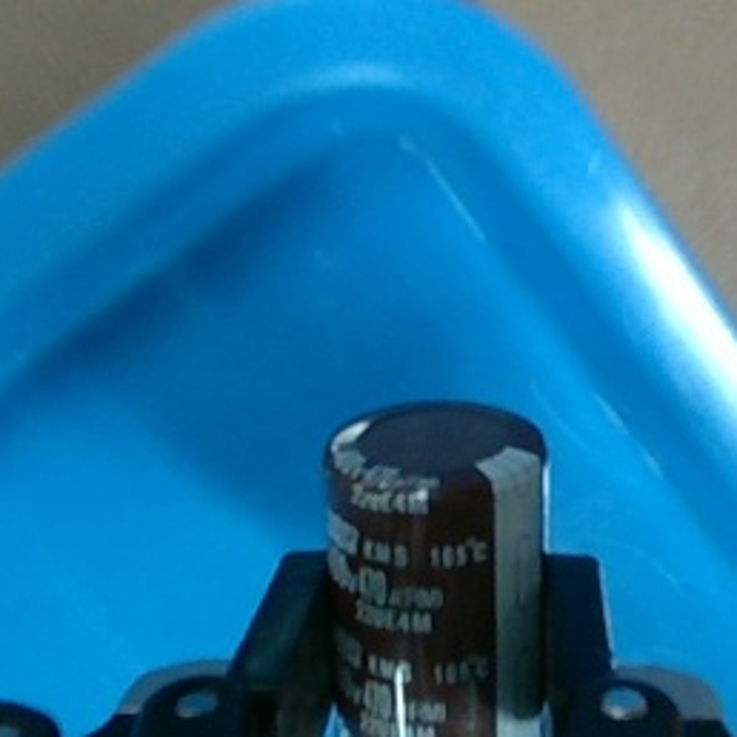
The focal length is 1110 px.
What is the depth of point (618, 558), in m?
0.19
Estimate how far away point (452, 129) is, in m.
0.15
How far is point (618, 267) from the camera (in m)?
0.15
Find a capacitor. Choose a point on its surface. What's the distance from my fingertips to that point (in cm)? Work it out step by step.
Where the fingertips would meet: pixel (436, 659), depth: about 16.4 cm
Capacitor: pixel (435, 487), depth: about 13.4 cm
Forward = object depth - fingertip depth = 13.4 - 16.4 = -3.0 cm
Right of the fingertips: about 0.2 cm
Down from the fingertips: about -3.3 cm
Straight-line distance = sqrt(forward^2 + right^2 + down^2) = sqrt((-3.0)^2 + 0.2^2 + (-3.3)^2) = 4.5 cm
